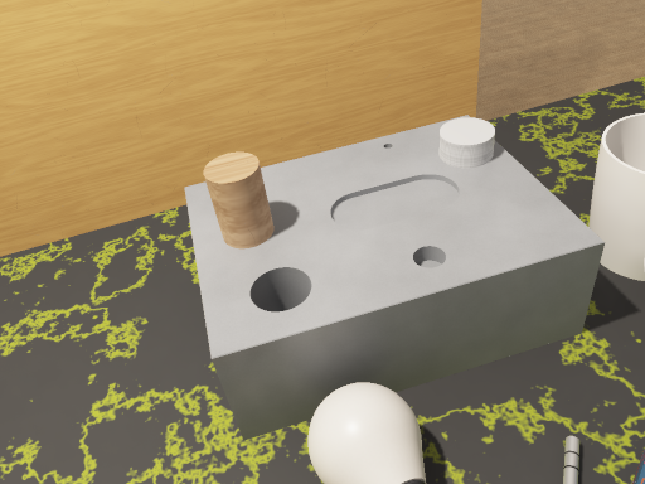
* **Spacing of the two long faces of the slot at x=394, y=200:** 37mm
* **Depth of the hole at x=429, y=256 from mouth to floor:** 10mm
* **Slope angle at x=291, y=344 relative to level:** 90°
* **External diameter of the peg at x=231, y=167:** 30mm
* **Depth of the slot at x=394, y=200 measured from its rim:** 4mm
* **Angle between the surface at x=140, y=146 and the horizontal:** 90°
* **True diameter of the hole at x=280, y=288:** 32mm
